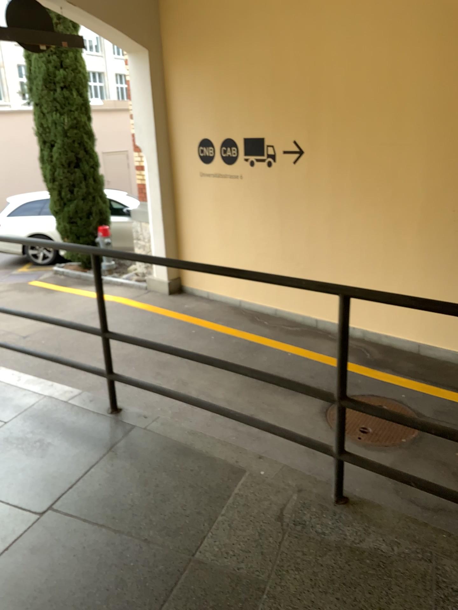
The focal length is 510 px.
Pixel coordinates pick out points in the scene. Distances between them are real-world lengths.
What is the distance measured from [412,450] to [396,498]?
75 centimetres

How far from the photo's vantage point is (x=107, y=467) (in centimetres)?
238

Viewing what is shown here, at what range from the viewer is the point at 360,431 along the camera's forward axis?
158 inches

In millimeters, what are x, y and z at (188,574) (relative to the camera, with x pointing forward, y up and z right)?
(1801, -972, -139)

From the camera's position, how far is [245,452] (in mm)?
2477

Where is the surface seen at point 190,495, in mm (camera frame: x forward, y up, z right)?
(2178, -840, -158)

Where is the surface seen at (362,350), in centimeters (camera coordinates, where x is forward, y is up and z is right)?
(491, -50, 129)

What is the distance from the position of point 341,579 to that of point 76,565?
0.95m

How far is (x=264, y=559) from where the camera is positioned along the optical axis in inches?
72.9

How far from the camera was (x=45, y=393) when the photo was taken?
10.1 feet

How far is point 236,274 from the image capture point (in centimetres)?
224

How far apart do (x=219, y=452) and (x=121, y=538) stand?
0.64 metres

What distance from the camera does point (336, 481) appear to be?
81.8 inches

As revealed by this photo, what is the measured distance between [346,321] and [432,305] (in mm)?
292

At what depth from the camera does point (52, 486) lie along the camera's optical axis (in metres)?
2.27

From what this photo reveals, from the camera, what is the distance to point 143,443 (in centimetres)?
254

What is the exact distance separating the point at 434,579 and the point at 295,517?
0.53m
